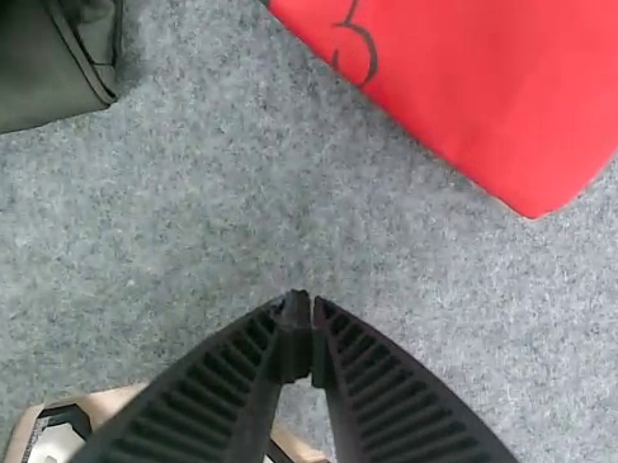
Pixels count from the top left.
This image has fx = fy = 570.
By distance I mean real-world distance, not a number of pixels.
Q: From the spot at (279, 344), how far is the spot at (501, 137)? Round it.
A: 13 cm
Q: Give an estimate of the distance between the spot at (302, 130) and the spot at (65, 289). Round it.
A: 11 cm
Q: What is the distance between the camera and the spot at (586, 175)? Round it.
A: 21 cm
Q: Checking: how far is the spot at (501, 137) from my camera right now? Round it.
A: 21 cm
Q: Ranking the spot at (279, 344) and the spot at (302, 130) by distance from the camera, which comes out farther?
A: the spot at (302, 130)
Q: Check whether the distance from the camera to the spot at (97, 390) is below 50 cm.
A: yes
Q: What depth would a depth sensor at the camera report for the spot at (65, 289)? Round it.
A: 23 cm
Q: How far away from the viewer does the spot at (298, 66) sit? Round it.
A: 23 cm
